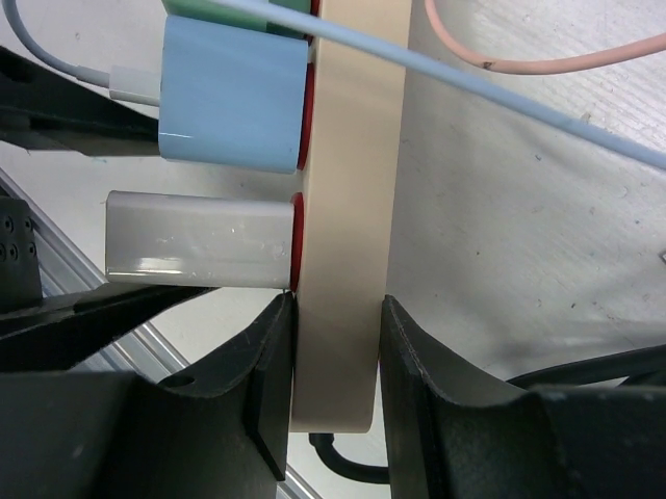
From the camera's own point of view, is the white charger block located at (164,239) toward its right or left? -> left
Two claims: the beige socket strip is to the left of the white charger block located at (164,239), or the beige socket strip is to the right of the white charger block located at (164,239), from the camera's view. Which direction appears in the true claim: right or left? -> right
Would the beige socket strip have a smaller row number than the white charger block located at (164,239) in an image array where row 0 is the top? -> yes
